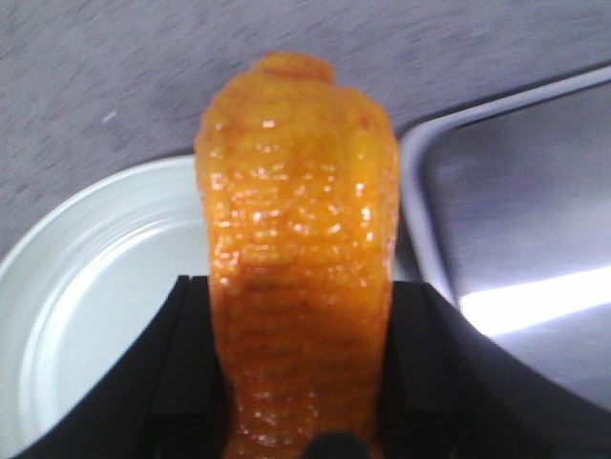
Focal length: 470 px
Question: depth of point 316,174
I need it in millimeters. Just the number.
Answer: 85

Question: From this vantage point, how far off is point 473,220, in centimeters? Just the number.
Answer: 21.1

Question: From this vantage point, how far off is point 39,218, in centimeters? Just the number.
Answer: 22.8

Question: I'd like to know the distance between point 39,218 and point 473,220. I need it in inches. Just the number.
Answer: 8.0

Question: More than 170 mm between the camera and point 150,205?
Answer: yes

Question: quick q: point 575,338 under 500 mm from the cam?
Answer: yes

